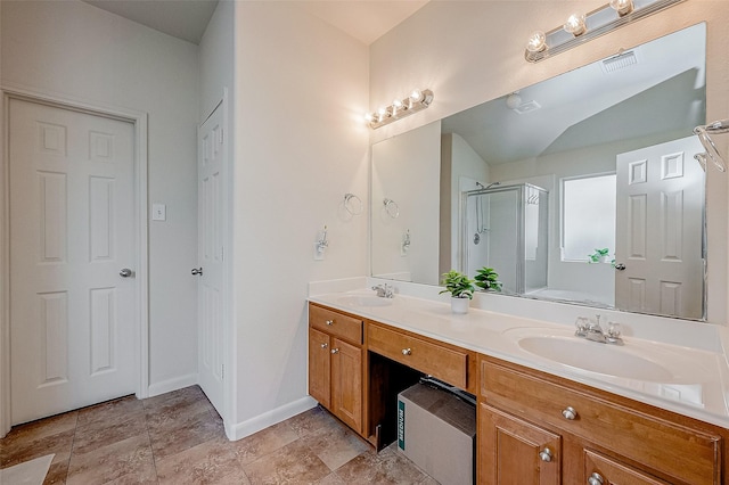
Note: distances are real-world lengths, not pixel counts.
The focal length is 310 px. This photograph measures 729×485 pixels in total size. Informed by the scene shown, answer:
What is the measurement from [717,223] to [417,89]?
5.36 ft

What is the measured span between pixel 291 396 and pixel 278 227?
109cm

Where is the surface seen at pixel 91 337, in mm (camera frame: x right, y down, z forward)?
(-1836, 640, 2111)

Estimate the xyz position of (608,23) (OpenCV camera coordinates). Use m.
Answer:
(1.00, -0.90, 1.29)

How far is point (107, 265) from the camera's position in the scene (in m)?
2.16

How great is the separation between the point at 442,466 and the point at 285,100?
7.00ft

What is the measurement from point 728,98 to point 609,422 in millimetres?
1156

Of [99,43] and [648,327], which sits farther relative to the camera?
[99,43]

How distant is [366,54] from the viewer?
2.42m

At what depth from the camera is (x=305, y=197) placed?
2062mm

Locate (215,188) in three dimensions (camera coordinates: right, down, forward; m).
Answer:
(-0.98, -0.36, 2.06)

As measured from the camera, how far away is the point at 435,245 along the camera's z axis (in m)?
2.00

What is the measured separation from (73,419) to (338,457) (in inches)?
66.9

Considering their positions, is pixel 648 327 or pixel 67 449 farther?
pixel 67 449

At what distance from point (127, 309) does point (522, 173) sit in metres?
2.71

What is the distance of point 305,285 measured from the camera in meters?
2.07

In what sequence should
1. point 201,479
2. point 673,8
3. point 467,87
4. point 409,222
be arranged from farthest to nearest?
point 409,222, point 467,87, point 201,479, point 673,8

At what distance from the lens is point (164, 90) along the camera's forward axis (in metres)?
2.32

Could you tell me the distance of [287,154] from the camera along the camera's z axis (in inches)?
77.7

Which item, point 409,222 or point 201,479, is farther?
point 409,222

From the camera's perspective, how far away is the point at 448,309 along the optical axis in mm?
1749

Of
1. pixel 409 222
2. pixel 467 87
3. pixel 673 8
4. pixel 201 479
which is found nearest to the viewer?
pixel 673 8

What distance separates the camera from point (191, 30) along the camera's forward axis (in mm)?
2270
